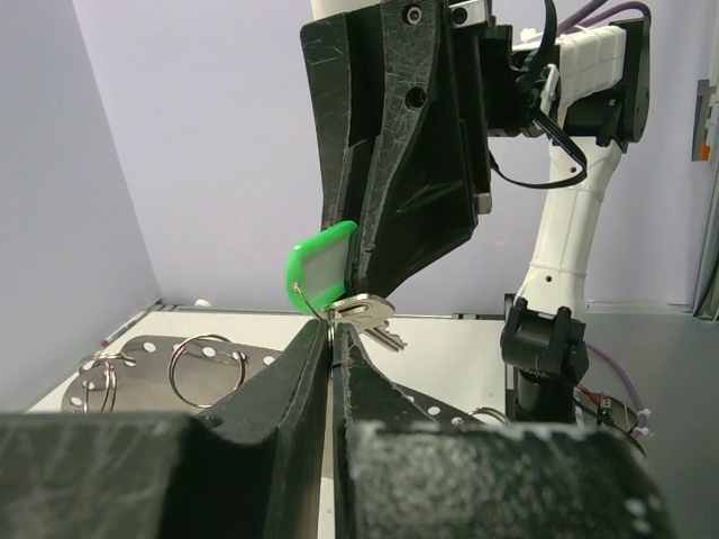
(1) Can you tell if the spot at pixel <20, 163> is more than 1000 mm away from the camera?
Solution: No.
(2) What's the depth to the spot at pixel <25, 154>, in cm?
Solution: 77.0 cm.
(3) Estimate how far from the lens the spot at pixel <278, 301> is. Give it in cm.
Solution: 100.8 cm.
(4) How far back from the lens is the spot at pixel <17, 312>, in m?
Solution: 0.761 m.
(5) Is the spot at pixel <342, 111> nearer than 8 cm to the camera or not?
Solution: No.
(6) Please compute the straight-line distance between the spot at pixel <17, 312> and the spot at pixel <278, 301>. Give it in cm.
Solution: 45.3 cm.
